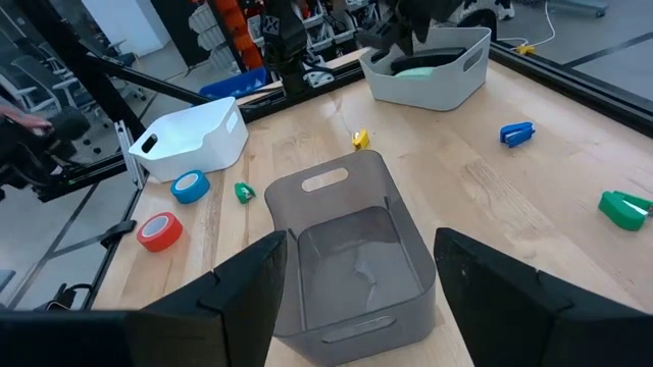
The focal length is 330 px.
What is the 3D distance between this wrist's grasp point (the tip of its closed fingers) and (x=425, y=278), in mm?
230

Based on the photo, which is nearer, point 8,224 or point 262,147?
point 262,147

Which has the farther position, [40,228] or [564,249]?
[40,228]

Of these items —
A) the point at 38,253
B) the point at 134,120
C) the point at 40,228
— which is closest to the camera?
the point at 134,120

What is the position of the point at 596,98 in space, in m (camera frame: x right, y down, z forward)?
(0.349, -0.113, 0.425)

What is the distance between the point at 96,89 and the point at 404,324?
2.311ft

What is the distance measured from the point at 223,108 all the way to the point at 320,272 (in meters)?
0.423

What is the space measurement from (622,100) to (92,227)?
2.926m

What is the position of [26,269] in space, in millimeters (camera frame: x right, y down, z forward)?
(-2069, 577, 2244)

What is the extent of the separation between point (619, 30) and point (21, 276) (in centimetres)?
425.7

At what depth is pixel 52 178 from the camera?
74.1 centimetres

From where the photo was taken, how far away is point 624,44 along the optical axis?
1.997m

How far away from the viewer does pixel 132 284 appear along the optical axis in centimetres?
45.2

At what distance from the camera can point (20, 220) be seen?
284.6 cm

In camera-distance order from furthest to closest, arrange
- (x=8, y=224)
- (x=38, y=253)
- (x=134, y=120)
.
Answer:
(x=8, y=224), (x=38, y=253), (x=134, y=120)

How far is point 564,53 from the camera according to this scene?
2131mm

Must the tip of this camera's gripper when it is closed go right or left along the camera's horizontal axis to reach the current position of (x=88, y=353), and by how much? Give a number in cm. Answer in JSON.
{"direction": "left", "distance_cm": 3.7}

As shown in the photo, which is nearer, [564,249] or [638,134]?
[564,249]

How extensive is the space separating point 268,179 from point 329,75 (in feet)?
1.057

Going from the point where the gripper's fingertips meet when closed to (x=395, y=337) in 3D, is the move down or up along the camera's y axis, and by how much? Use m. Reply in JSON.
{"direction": "down", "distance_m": 0.105}

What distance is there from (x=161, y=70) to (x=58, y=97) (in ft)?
4.709

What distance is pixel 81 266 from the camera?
81.68 inches

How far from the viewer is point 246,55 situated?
2567 millimetres

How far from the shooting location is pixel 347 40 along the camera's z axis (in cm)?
220.1

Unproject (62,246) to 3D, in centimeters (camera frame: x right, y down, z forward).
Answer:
(-188.8, 43.3, 232.9)

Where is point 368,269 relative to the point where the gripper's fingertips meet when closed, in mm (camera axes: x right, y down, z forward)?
(33, 71, 244)

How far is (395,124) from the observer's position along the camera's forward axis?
1.804 ft
